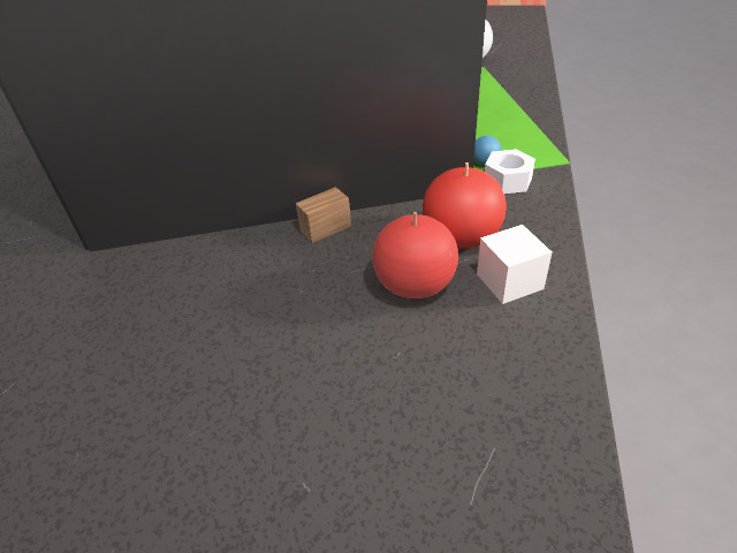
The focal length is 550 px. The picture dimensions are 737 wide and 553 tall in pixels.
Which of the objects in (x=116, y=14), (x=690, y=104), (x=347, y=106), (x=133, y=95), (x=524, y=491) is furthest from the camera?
(x=690, y=104)

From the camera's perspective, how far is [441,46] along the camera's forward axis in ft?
1.298

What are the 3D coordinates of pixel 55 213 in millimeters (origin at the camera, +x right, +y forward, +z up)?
(-284, 497, 57)

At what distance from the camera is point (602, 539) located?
10.37 inches

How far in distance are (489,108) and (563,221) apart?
20.8 centimetres

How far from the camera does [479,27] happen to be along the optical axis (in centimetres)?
39.1

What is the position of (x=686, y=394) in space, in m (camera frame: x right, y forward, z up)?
(0.792, 1.360, -0.294)

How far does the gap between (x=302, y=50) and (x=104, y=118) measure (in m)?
0.147

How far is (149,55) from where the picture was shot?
14.26 inches

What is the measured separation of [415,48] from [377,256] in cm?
15.4

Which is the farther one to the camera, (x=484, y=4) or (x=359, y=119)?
(x=359, y=119)

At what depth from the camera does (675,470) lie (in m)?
1.218

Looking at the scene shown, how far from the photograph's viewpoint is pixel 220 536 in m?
0.275

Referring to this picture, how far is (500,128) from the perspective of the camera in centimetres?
56.6

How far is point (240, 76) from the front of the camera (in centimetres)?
38.2

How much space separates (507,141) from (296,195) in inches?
9.01

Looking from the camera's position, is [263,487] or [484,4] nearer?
[263,487]
